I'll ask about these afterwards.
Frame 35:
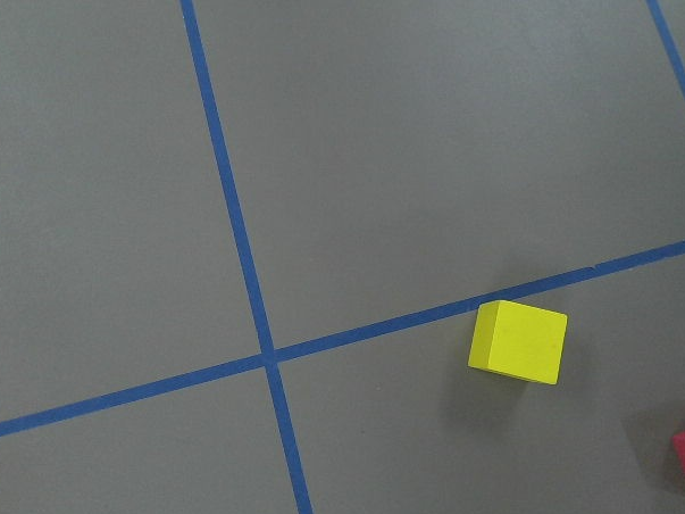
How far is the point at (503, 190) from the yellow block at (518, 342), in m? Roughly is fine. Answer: 0.13 m
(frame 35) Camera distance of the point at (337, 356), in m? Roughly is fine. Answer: 0.41 m
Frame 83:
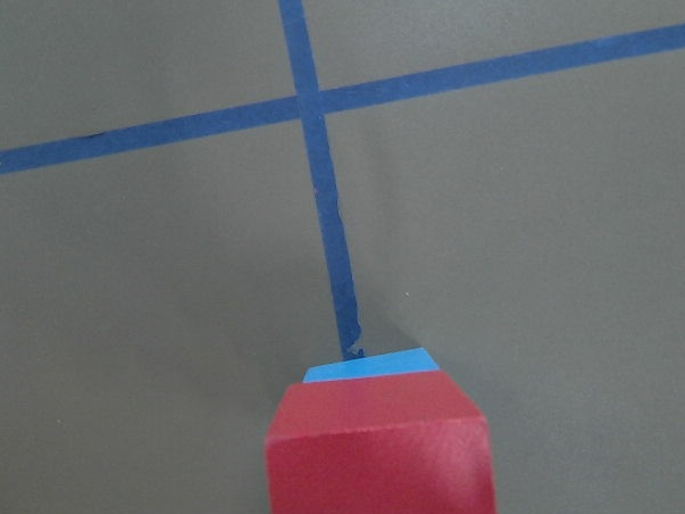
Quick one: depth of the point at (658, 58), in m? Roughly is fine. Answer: 0.21 m
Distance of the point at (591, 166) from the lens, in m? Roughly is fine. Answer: 0.22 m
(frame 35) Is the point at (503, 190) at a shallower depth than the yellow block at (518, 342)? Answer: no
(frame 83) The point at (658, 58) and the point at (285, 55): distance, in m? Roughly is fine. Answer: 0.15 m
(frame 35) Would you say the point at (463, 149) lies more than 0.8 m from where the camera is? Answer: no
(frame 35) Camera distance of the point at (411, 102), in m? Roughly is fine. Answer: 0.44 m
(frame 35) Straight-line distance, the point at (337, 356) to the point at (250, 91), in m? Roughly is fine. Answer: 0.23 m
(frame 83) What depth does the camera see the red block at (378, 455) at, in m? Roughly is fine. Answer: 0.12 m
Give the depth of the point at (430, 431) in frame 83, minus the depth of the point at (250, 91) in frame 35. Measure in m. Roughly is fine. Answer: -0.31 m
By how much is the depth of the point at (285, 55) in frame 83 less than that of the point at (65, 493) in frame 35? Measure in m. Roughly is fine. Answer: 0.17 m
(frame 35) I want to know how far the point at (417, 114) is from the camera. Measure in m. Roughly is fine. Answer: 0.44 m
